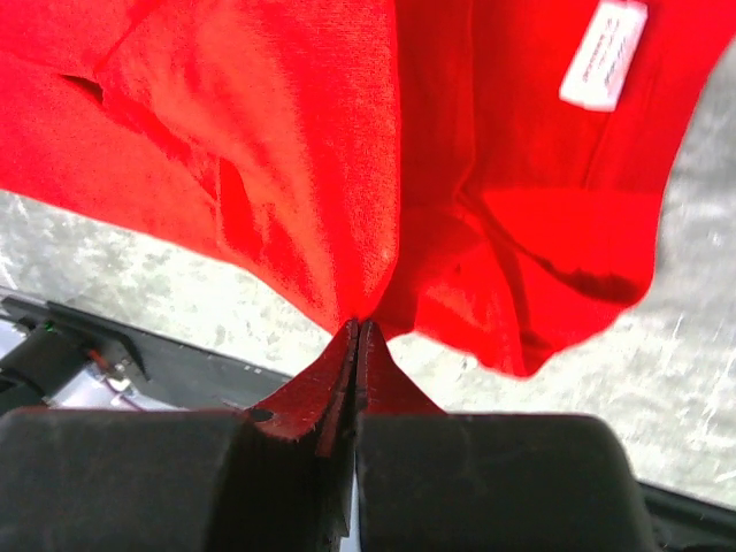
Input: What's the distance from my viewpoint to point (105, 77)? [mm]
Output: 211 millimeters
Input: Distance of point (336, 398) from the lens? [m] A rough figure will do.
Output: 0.08 meters
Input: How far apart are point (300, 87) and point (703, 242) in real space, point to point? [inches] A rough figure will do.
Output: 6 inches
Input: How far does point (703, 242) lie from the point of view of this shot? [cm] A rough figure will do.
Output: 17 centimeters
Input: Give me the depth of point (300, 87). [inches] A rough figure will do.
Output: 7 inches
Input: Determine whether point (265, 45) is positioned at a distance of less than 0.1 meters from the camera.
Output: nope
